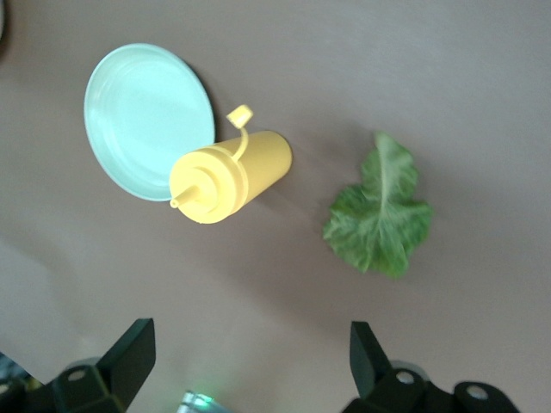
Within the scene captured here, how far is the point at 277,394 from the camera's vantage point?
54.1 cm

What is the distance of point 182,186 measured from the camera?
0.270m

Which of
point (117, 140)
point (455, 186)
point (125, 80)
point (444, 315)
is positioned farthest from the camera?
point (117, 140)

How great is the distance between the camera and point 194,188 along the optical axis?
0.261 metres

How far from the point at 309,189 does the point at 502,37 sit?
24.5cm

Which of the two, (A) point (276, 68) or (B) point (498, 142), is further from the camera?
(A) point (276, 68)

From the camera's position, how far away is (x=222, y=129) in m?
0.429

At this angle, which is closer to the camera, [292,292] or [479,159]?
[479,159]

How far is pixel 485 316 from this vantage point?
0.397m

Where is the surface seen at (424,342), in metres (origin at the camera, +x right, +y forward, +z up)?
(0.191, 0.432, -0.177)

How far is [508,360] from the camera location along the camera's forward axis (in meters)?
0.404

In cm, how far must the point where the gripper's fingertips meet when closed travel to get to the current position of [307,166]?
27.3

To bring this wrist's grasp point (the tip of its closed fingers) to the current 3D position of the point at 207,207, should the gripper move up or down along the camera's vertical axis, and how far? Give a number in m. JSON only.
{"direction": "up", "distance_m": 0.060}

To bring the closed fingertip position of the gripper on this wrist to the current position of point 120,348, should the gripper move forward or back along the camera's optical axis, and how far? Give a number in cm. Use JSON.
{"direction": "back", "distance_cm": 4.1}

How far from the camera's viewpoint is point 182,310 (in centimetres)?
54.9

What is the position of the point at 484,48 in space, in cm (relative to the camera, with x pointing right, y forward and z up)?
(19.9, 31.8, 15.4)

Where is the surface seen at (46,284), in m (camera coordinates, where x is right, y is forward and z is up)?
(-0.449, 0.639, -0.148)

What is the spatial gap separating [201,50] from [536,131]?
0.377 m

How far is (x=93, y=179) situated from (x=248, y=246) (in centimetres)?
27.3

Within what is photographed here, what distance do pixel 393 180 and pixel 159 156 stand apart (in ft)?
1.023

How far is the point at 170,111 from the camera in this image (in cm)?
43.7

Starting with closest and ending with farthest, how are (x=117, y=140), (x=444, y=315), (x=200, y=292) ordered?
(x=444, y=315) < (x=117, y=140) < (x=200, y=292)

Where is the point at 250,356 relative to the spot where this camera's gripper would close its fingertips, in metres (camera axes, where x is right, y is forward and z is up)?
(-0.032, 0.369, -0.179)

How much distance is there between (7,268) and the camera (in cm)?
66.1

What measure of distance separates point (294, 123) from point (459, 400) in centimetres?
34.2

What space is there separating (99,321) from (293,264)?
0.417m
